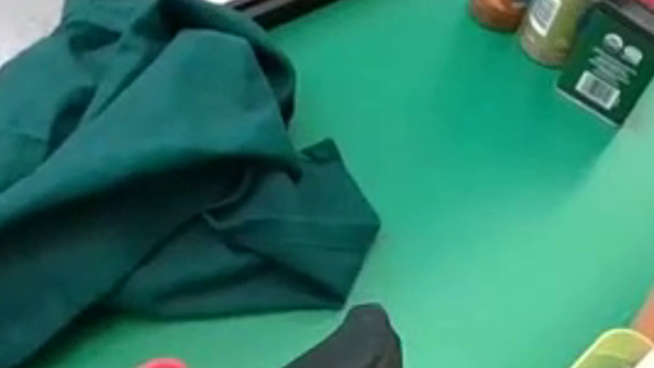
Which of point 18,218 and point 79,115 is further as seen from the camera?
point 79,115

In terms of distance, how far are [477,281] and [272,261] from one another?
121mm

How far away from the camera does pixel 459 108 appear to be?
54.7 centimetres

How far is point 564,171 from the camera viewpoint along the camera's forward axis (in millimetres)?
527

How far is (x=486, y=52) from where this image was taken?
59.0 centimetres

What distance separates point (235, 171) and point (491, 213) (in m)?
0.167

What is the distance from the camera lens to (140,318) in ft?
1.359

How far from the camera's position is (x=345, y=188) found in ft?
1.556

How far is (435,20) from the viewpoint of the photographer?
0.602 meters

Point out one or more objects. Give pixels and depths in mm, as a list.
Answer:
- dark green pack (621, 62): 530 mm

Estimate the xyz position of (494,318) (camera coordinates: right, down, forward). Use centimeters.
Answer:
(9.7, 7.7, 44.6)

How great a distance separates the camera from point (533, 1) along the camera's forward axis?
1.911 feet

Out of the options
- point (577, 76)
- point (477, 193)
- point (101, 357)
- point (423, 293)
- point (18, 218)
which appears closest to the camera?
point (18, 218)

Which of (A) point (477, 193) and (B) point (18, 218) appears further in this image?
(A) point (477, 193)

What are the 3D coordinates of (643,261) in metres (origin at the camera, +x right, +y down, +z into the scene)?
(0.206, 0.051, 0.488)

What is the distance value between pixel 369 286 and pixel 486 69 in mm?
215

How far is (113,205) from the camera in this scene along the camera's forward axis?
1.286 ft

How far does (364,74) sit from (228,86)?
0.150m
